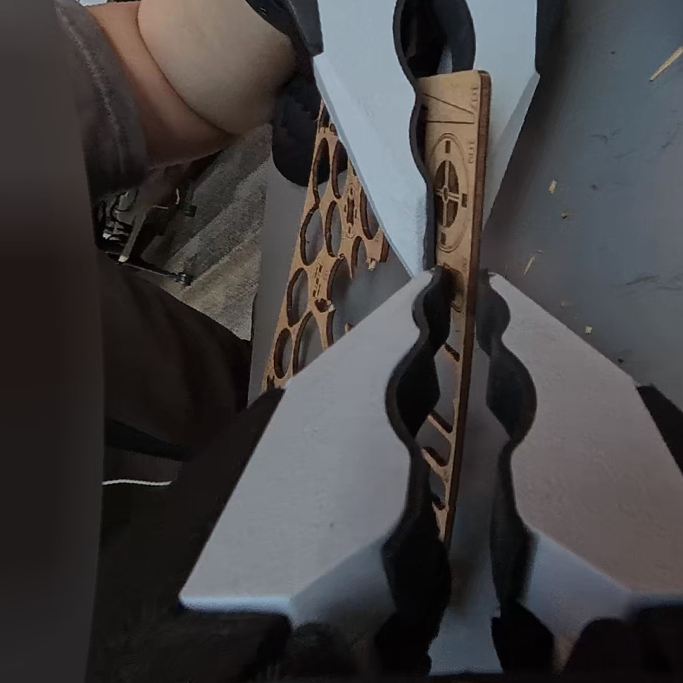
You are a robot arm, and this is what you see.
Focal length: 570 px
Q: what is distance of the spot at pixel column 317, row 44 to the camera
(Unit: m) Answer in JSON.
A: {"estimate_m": 0.144}
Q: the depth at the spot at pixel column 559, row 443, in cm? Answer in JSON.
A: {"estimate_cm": 7.9}
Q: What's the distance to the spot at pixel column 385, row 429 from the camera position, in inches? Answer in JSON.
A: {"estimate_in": 3.4}
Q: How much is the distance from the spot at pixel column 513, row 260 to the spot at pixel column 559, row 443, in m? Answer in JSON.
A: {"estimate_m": 0.127}
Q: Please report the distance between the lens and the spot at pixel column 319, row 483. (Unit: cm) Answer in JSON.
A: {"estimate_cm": 8.1}
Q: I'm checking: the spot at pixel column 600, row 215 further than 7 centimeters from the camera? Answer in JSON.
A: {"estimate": true}
